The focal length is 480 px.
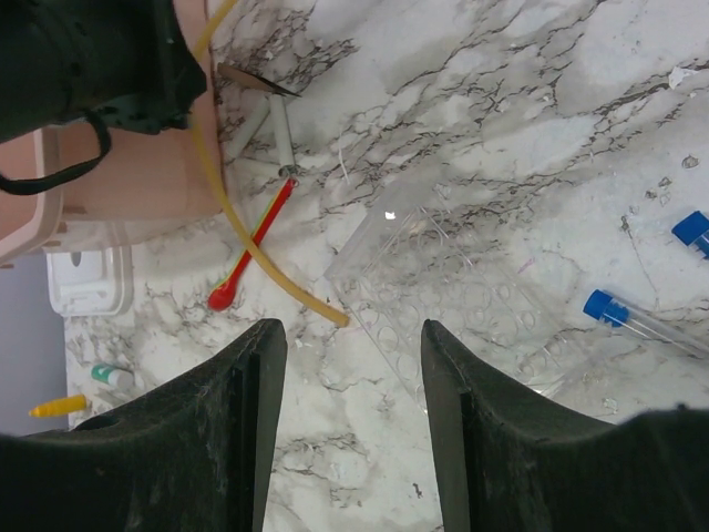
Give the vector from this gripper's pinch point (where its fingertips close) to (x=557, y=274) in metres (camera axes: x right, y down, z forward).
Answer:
(0.102, -0.016, 0.086)

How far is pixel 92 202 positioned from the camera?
315mm

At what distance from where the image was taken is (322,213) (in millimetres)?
340

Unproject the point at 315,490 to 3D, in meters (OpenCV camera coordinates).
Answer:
(-0.029, 0.166, 0.355)

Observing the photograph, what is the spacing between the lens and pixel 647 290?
21.0 cm

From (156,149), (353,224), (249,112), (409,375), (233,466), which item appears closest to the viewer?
(233,466)

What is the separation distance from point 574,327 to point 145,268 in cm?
43.3

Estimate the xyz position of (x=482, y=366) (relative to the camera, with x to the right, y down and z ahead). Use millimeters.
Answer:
(27, 21, 101)

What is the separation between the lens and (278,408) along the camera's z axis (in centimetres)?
13.9

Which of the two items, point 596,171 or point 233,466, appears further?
point 596,171

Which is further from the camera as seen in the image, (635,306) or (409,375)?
(409,375)

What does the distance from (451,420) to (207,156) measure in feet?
1.157

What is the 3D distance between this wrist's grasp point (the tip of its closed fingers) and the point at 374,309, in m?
0.163

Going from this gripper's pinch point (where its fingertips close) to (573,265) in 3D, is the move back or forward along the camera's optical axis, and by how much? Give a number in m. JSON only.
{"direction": "forward", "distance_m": 0.081}

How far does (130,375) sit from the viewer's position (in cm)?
54.2

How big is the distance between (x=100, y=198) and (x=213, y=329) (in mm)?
158

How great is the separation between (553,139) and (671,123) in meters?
0.051

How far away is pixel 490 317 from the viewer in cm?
26.0

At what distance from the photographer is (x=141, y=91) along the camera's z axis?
0.270m

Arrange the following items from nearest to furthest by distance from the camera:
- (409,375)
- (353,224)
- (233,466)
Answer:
1. (233,466)
2. (409,375)
3. (353,224)

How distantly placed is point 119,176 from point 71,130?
4.0 cm

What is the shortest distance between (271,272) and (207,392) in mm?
290

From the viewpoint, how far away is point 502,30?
0.821 feet

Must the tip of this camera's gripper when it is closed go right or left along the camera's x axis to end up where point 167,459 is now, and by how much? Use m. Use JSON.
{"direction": "left", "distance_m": 0.024}

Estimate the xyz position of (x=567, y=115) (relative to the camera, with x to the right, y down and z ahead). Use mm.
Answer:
(104, -73, 230)

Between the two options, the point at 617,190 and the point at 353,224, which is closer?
the point at 617,190

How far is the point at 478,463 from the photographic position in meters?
0.069
